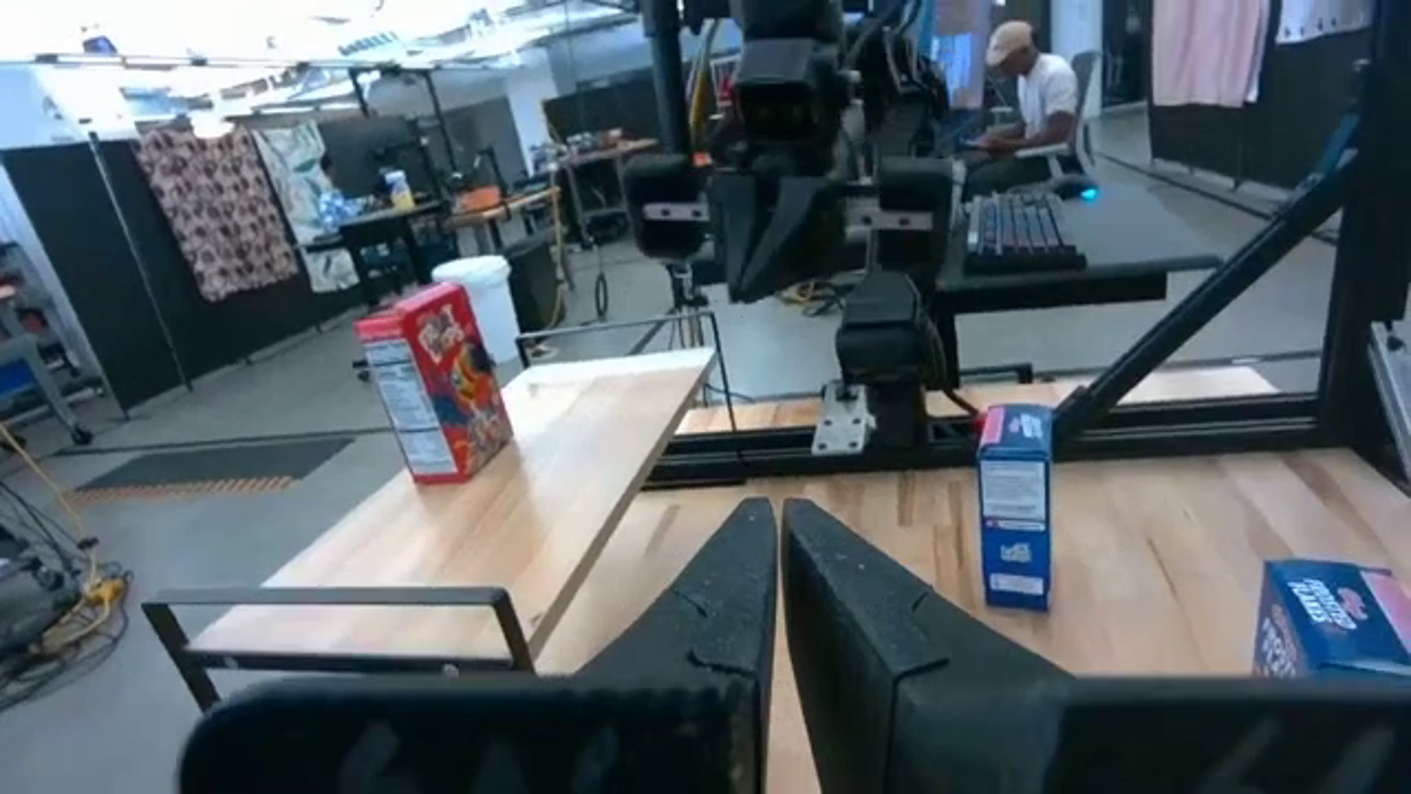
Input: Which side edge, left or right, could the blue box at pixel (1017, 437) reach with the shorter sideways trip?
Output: Right.
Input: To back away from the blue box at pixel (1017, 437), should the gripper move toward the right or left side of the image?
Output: Left.
